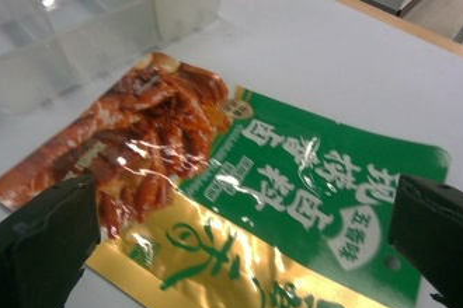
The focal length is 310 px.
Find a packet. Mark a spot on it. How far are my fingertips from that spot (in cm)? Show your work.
Where the fingertips would meet: at (240, 191), depth ≈ 11.2 cm
Packet: at (256, 255), depth ≈ 15.9 cm
Forward = object depth − fingertip depth = 15.9 − 11.2 = 4.7 cm
Right of the fingertips ≈ 1.2 cm
Down from the fingertips ≈ 3.7 cm
Distance = √(forward² + right² + down²) = √(4.7² + 1.2² + 3.7²) = 6.1 cm
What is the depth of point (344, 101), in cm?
23.7
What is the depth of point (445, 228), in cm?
6.9
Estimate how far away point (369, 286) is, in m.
0.149
